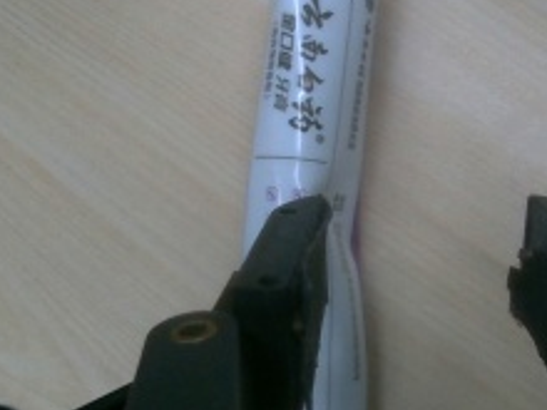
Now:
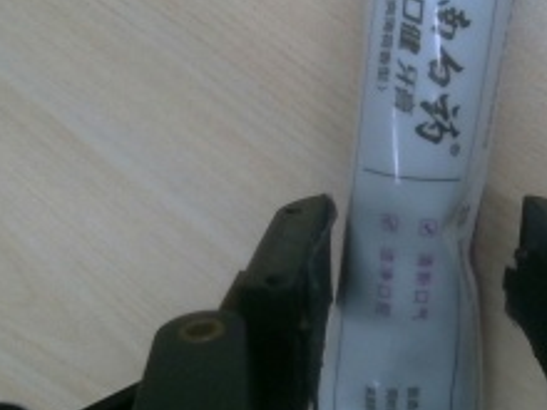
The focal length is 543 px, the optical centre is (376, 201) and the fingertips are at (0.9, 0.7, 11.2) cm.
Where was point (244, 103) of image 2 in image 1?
[185, 142]
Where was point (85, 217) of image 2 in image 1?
[48, 240]
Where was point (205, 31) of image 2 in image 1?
[160, 91]
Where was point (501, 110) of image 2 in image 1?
[373, 132]
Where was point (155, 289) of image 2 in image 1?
[99, 301]
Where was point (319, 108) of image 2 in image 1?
[244, 145]
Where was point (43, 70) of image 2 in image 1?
[33, 125]
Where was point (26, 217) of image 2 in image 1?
out of view
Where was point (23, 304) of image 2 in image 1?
out of view
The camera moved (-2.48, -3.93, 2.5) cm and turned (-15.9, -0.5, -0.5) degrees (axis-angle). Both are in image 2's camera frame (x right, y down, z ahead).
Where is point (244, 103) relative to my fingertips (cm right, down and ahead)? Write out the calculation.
Same point in image 1: (185, 142)
Lens distortion: small
With the camera's turn undone = (185, 142) rotated by (15.9, 0.5, 0.5) degrees = (178, -21)
Disparity in y = -21 - 103 = -124 px
Pixels from centre = -21 - 201 = -222 px
Depth = (focal length × move down - pixels from centre × move ahead) / disparity = (543 × (-3.93) - (-222) × 2.5) / (-124) = (-2133.99 - (-555)) / (-124) = -1578.99 / (-124) = 12.7 cm
Right of the camera = (x - centre x) × depth / focal length = (244 - 376) × 12.7 / 543 = -3.1 cm
Down from the camera = (y - centre y) × depth / focal length = (103 - 201) × 12.7 / 543 = -2.3 cm
From the fingertips = (right, down, depth) - fingertips = (-3.1, -2.3, 12.7) - (0.9, 0.7, 11.2) = (-4.0, -3.0, 1.5) cm
Between the fingers? no
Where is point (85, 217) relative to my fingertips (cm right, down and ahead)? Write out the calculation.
Same point in image 1: (48, 240)
Lens distortion: small
With the camera's turn undone = (48, 240) rotated by (15.9, 0.5, 0.5) degrees = (48, 85)
Disparity in y = 85 - 217 = -132 px
Pixels from centre = 85 - 201 = -116 px
Depth = (focal length × move down - pixels from centre × move ahead) / disparity = (543 × (-3.93) - (-116) × 2.5) / (-132) = (-2133.99 - (-290)) / (-132) = -1843.99 / (-132) = 14.0 cm
Right of the camera = (x - centre x) × depth / focal length = (85 - 376) × 14.0 / 543 = -7.5 cm
Down from the camera = (y - centre y) × depth / focal length = (217 - 201) × 14.0 / 543 = 0.4 cm
From the fingertips = (right, down, depth) - fingertips = (-7.5, 0.4, 14.0) - (0.9, 0.7, 11.2) = (-8.4, -0.3, 2.8) cm
Between the fingers? no
